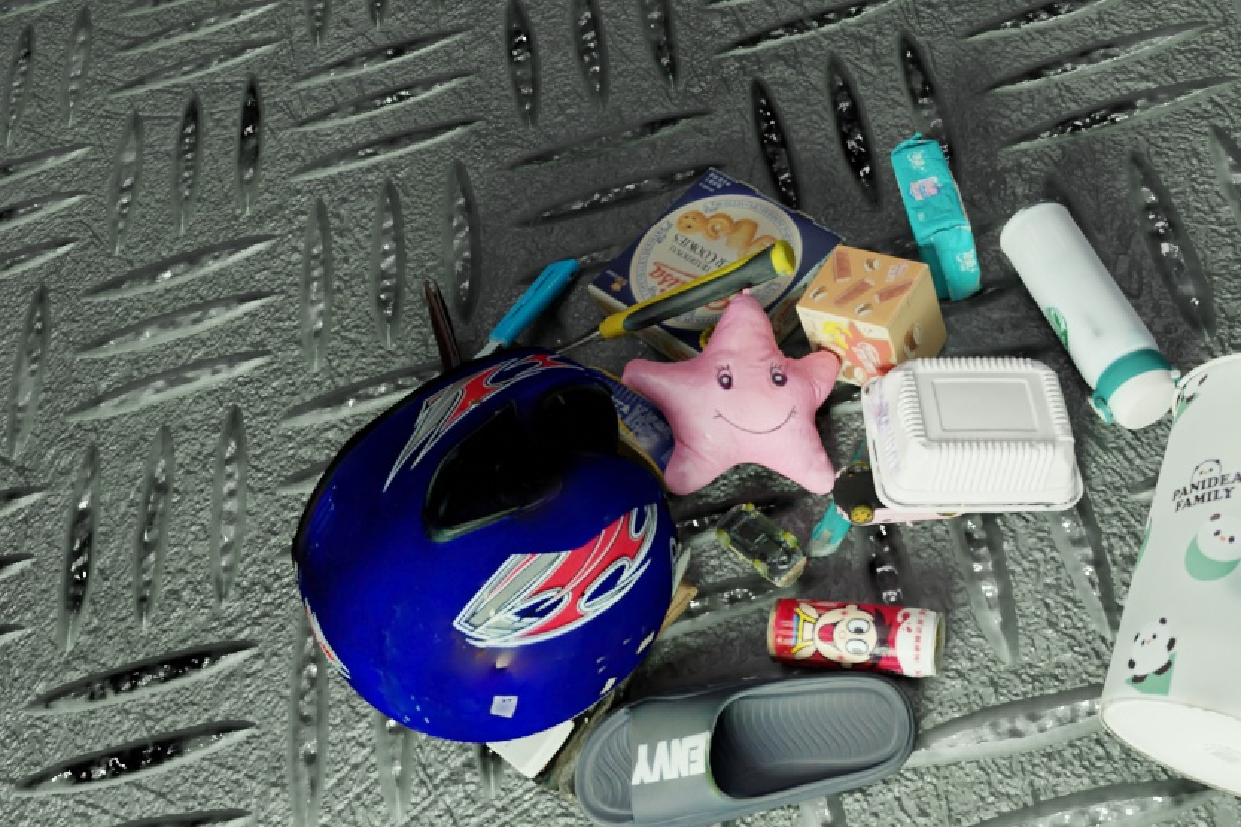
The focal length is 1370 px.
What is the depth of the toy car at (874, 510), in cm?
114.1
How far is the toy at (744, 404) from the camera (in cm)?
115.6
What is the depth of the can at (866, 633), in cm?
107.7
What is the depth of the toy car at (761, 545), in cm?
115.0
